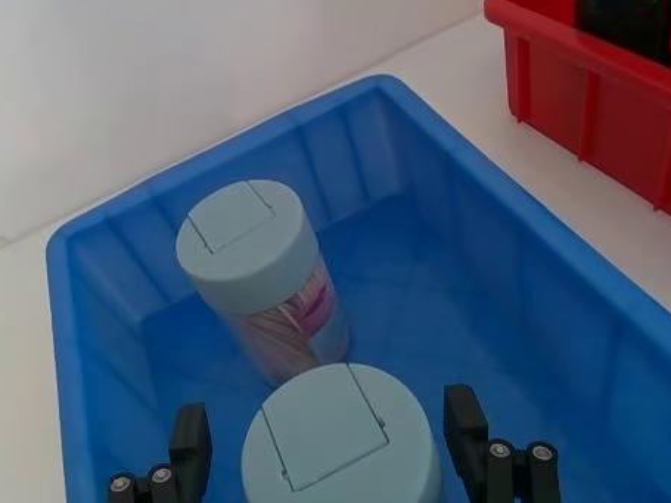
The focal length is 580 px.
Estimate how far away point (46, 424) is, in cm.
28.2
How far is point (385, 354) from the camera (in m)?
0.26
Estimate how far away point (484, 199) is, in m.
0.22
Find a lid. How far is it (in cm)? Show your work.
Location: (245, 245)
Edges: (189, 276), (305, 218)
Apparent size = √((305 - 189)² + (276 - 218)²) = 130 px
Physical size ≈ 4.4 cm
Depth = focal length · physical size / apparent size = 580 · 4.4 / 130 = 19.6 cm
